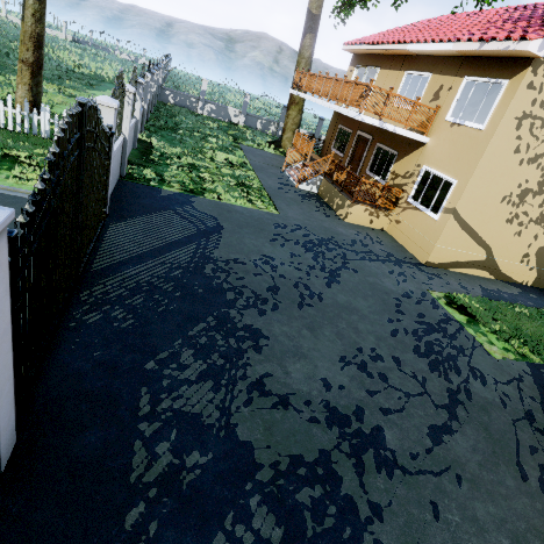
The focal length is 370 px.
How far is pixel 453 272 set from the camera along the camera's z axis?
13.0 m

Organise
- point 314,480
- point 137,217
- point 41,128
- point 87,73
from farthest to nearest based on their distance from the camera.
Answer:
point 87,73 → point 41,128 → point 137,217 → point 314,480

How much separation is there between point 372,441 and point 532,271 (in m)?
12.7

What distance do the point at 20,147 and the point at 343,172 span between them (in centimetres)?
1112

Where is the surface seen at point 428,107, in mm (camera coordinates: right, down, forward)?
(5603, -5841, 13167)

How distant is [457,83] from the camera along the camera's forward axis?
12.6 metres

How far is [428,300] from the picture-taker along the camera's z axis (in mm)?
10082

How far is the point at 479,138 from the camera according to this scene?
11.3 m

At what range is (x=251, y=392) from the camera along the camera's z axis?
17.4ft

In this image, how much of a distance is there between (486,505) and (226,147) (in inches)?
759

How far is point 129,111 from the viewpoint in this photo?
10.9m

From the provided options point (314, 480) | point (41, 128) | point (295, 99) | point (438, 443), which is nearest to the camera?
point (314, 480)

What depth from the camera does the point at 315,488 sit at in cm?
423

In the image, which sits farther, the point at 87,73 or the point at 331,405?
the point at 87,73

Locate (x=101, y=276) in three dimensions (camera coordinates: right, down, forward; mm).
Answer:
(-3023, 85, 6811)

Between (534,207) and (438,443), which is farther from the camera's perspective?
(534,207)

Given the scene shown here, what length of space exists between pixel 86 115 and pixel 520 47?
35.5ft

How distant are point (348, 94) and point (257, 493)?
13.8 m

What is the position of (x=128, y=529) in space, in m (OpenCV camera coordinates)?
(-1.30, 2.36, 3.40)

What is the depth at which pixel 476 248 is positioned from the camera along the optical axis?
12.8 metres

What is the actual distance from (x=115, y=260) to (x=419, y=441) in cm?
621

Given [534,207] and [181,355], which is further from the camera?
[534,207]

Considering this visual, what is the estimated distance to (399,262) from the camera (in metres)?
12.2
